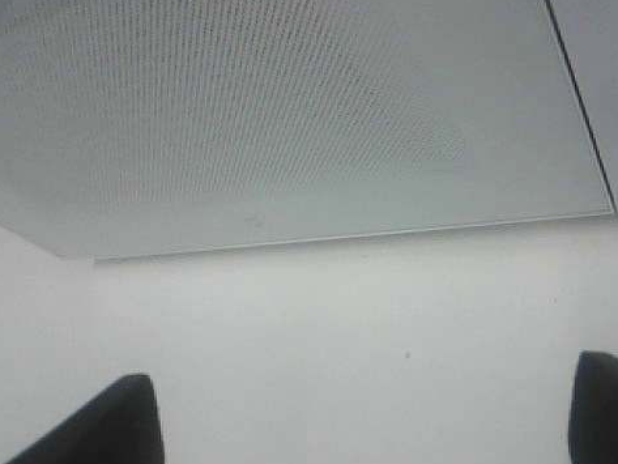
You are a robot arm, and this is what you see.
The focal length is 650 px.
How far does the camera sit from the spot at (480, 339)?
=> Approximately 28.6 centimeters.
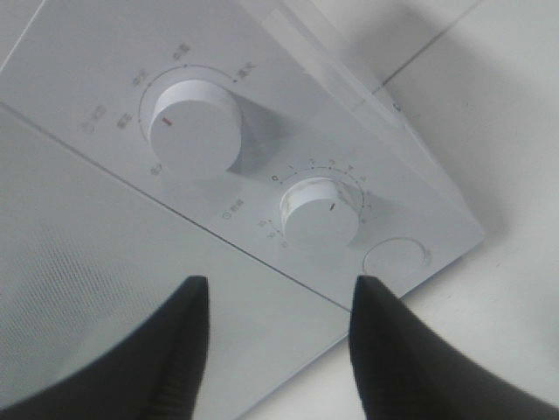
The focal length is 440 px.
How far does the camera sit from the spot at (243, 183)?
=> Approximately 20.7 centimeters.
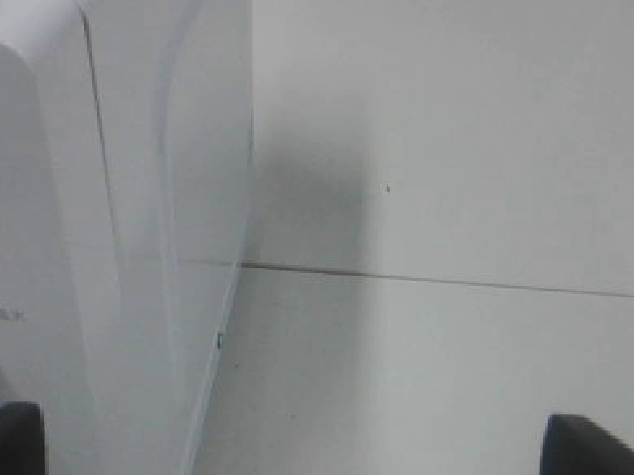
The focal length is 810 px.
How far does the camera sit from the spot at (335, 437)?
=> Approximately 39.8 centimeters.
